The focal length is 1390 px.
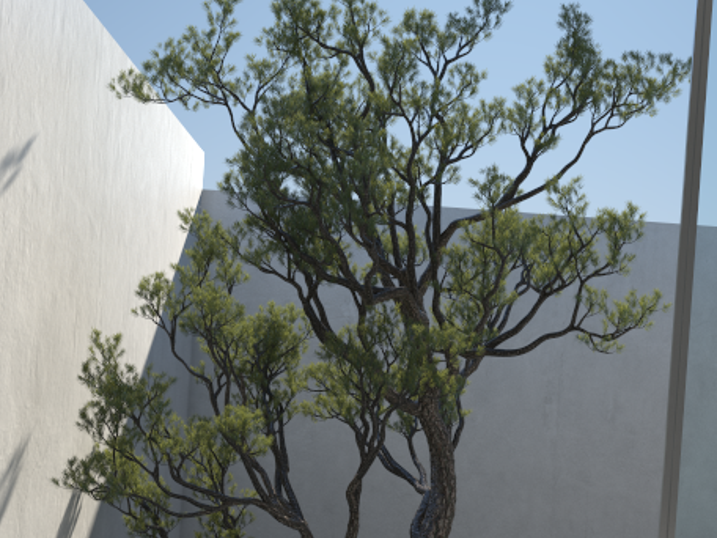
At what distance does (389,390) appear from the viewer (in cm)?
662

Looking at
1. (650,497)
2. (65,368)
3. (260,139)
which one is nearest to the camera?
(260,139)

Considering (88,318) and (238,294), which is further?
(238,294)

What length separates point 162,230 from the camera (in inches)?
333

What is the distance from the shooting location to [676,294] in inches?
146

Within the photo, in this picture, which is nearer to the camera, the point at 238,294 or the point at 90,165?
the point at 90,165

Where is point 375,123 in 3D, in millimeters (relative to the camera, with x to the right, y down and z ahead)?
(82, -669, 6669)

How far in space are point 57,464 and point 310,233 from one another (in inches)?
62.1

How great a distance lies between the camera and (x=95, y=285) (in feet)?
22.5

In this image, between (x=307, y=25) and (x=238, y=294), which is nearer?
(x=307, y=25)

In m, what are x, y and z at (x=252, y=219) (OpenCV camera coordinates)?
(-0.45, -0.20, 6.07)

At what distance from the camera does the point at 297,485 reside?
952 centimetres

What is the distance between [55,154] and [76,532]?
1.81 meters

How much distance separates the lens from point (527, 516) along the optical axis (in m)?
9.42

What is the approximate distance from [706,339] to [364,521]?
6044mm

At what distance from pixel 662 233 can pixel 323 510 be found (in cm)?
302

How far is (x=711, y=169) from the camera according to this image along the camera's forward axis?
147 inches

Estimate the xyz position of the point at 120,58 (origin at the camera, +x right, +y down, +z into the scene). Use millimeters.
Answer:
(-1169, -1018, 7202)

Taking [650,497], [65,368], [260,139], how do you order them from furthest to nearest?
[650,497]
[65,368]
[260,139]

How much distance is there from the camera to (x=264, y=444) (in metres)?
5.96

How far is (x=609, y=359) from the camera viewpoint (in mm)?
9520

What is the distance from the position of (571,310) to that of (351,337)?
371cm

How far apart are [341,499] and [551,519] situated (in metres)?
1.45
